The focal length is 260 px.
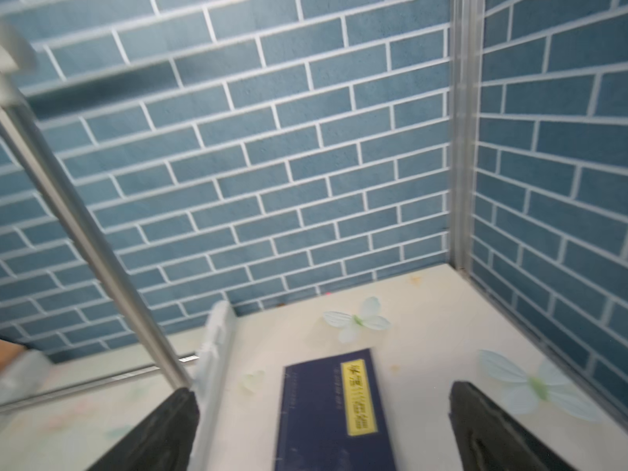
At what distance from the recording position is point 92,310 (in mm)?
539

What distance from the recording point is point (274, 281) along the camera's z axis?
1.820 ft

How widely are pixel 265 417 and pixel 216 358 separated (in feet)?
0.389

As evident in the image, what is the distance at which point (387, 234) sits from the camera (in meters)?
0.533

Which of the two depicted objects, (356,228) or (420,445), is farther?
(356,228)

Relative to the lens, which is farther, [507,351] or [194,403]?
[507,351]

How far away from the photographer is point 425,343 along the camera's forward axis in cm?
38.6

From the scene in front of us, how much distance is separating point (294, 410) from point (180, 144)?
418mm

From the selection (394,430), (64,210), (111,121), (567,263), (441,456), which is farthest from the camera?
(111,121)

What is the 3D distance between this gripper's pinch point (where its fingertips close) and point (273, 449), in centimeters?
28.2

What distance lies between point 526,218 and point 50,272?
2.732 ft

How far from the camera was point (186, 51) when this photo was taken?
0.402 m

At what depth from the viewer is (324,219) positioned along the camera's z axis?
508 mm

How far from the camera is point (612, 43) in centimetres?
26.4

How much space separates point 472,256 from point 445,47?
1.151 ft

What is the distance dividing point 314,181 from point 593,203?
37.2 cm

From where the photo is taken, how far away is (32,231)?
1.544 feet

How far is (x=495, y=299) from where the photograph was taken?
1.588ft

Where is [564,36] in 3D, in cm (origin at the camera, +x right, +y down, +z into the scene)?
(28.5, -21.1, 30.4)

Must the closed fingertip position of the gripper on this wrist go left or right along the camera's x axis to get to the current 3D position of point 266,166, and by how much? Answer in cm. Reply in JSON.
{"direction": "left", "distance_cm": 8.3}

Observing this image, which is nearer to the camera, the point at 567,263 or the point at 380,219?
the point at 567,263

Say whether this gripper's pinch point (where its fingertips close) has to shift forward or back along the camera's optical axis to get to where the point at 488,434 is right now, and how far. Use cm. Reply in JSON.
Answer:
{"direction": "back", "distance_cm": 2.5}

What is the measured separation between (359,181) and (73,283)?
1.900 ft

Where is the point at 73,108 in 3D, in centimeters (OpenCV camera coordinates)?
(-36.8, -18.1, 41.5)

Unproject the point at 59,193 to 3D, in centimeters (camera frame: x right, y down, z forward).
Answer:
(-21.9, -3.3, 23.1)

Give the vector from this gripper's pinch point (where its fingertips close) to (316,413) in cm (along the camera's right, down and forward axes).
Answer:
(0.1, 15.4, 23.0)

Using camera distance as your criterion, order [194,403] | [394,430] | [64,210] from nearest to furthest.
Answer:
[194,403] < [64,210] < [394,430]
